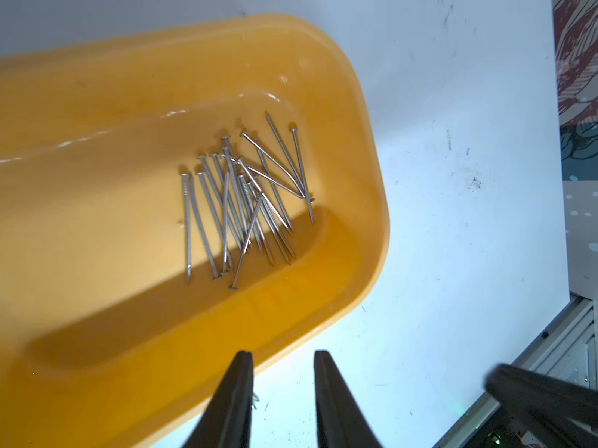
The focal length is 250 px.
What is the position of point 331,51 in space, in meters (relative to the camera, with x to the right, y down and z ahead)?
(0.018, -0.091, 0.141)

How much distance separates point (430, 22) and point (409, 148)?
0.380 ft

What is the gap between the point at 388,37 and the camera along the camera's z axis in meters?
0.233

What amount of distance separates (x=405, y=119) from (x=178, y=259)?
0.239m

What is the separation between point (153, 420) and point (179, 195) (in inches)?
4.89

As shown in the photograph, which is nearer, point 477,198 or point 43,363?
point 43,363

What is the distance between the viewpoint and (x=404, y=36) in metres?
0.240

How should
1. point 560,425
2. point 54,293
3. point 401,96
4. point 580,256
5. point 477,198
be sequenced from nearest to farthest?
point 560,425 < point 54,293 < point 401,96 < point 477,198 < point 580,256

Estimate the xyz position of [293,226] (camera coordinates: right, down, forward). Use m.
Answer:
(-0.005, 0.002, 0.211)

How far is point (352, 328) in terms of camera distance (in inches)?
10.12

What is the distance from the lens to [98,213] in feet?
0.500

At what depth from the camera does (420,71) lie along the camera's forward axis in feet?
0.832

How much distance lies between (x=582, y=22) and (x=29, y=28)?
616 mm

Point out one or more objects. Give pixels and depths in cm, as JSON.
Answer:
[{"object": "box", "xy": [370, 194], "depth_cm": 16.9}]

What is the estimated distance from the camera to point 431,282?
0.300 m

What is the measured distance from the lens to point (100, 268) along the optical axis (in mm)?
157

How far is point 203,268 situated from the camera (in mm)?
184

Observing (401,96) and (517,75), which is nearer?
(401,96)
